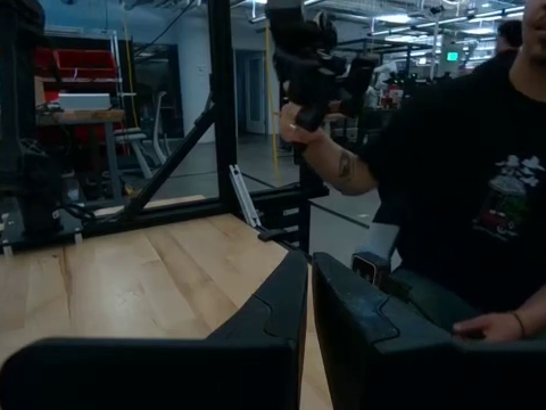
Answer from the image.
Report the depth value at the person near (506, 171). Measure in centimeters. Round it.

55 centimeters.

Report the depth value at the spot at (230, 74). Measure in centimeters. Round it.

73 centimeters.

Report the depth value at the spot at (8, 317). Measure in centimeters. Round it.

45 centimeters.

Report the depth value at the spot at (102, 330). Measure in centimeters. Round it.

42 centimeters.

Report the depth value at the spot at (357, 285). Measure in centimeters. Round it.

8 centimeters.

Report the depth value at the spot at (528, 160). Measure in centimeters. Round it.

54 centimeters.

